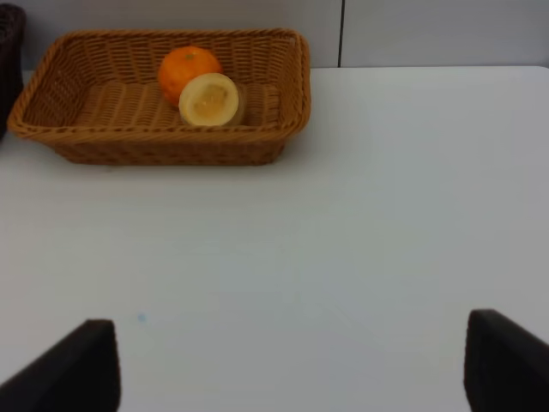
**Question:** Let me know the depth of the spot at pixel (520, 92).
[A] 0.603 meters [B] 1.283 meters
**Answer:** A

**Question:** Could you tell me how far apart the spot at pixel (205, 376) and the spot at pixel (397, 19) really are?
[A] 0.451 meters [B] 0.880 meters
**Answer:** A

**Question:** Is the spot at pixel (297, 151) farther from the camera than the spot at pixel (357, 318)?
[A] No [B] Yes
**Answer:** B

**Question:** How far does the camera sit from the spot at pixel (397, 19)?
[A] 0.126 meters [B] 0.058 meters [C] 0.601 meters [D] 0.275 meters
**Answer:** C

**Question:** the spot at pixel (205, 376) vs the spot at pixel (407, 93), which is further away
[A] the spot at pixel (205, 376) [B] the spot at pixel (407, 93)
**Answer:** B

**Question:** Could you check if the spot at pixel (445, 157) is closer to the camera than 0.3 meters?
[A] Yes [B] No
**Answer:** B

